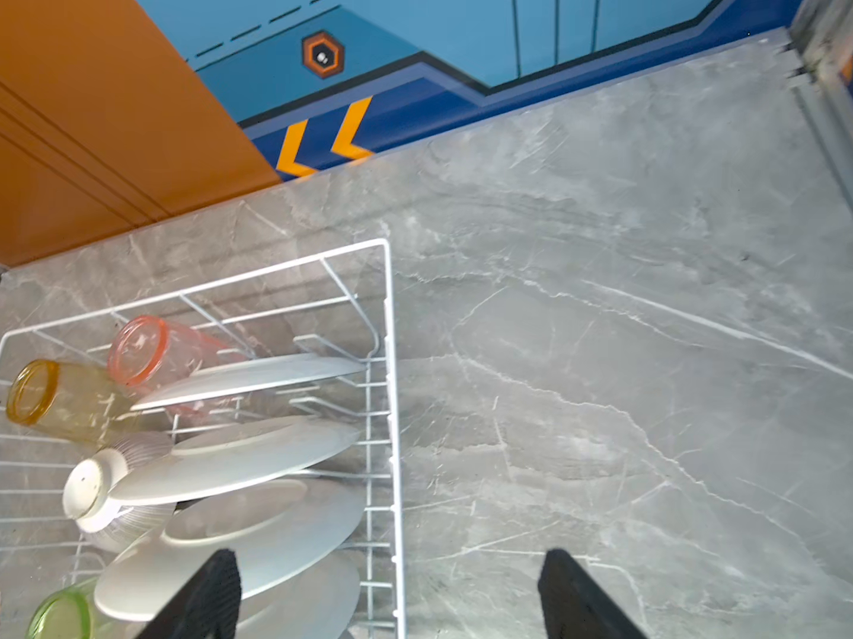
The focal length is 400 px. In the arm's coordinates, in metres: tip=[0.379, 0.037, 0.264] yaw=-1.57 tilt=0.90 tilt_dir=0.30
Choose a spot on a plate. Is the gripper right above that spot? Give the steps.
Plate: at (237, 455)
Spot straight below the gripper: (501, 527)
Offset right in the picture ≈ -0.145 m
Offset up in the picture ≈ 0.044 m
Picture right, in the arm's axes = (cos(yaw), sin(yaw)) = (cos(-1.57), sin(-1.57)) = (0.001, -1.000)
Picture up, in the arm's axes = (-sin(yaw), cos(yaw)) = (1.000, 0.001)
Move = offset right * picture right + offset up * picture up = -0.145 * (0.001, -1.000) + 0.044 * (1.000, 0.001) = (0.044, 0.145) m
Goal = tip + move = (0.379, 0.037) + (0.044, 0.145) = (0.423, 0.182) m
Distance to move = sqrt(0.044^2 + 0.145^2) = 0.152 m
Lined up (within 0.02 m)? 0.152 >= 0.02, so no
